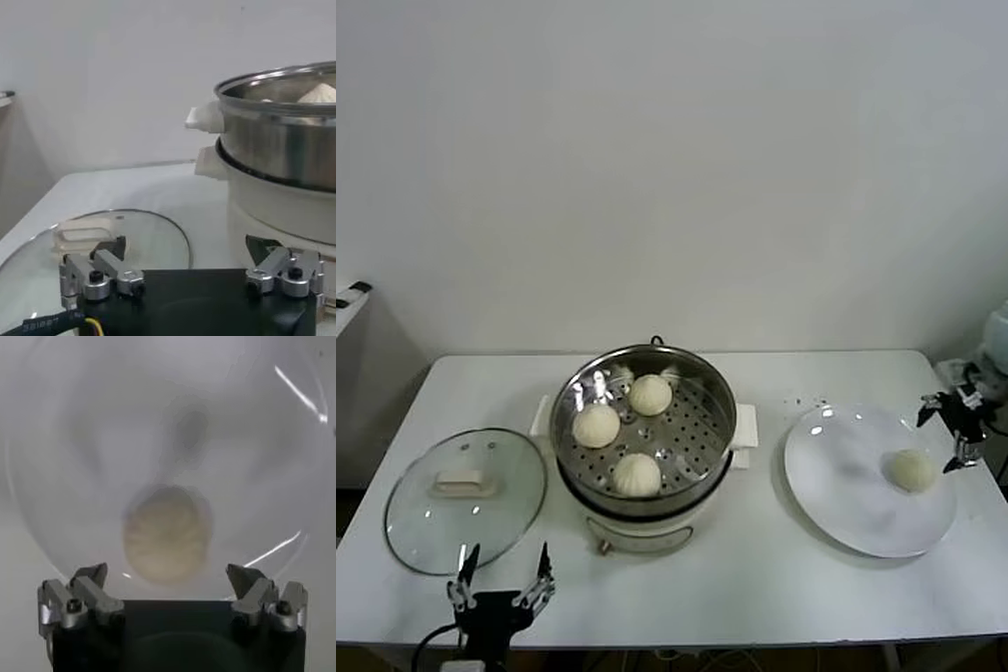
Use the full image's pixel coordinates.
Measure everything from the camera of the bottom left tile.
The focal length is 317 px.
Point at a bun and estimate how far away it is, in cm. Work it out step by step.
Position in the image: (167, 534)
Endpoints: (130, 565), (200, 513)
Size in pixels = √((200 - 130)² + (565 - 513)²) = 87 px
Real size ≈ 8.6 cm
Distance from the camera = focal length · real size / size in pixels = 317 · 8.6 / 87 = 31.3 cm
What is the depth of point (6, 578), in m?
0.31
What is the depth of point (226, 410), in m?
0.32
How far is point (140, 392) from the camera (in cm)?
30.7
